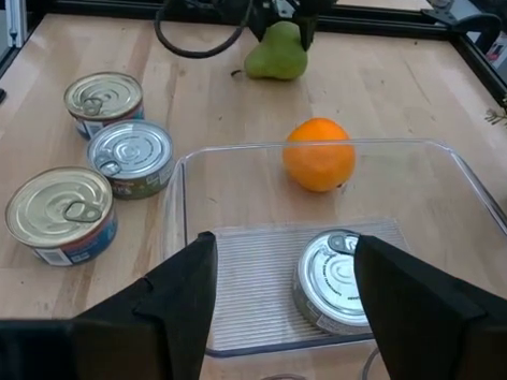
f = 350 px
[request] is the green pear seen at (276, 59) farther from the camera than the can seen at (61, 222) or closer? one word please
[reply] Farther.
[request] Relative to the green pear seen at (276, 59), where is the orange seen at (319, 164) along the camera's left/right, up/down and forward/back axes?
[reply] Right by 3.3 cm, then down by 15.1 cm, then back by 12.7 cm.
[request] Relative to the orange seen at (319, 164), is the can seen at (61, 222) up or down in the image?
[reply] Down.
[request] Taking the can seen at (61, 222) as the fixed target, in which direction, right or left, must the green pear seen at (276, 59) travel within the frame?
[reply] Left.
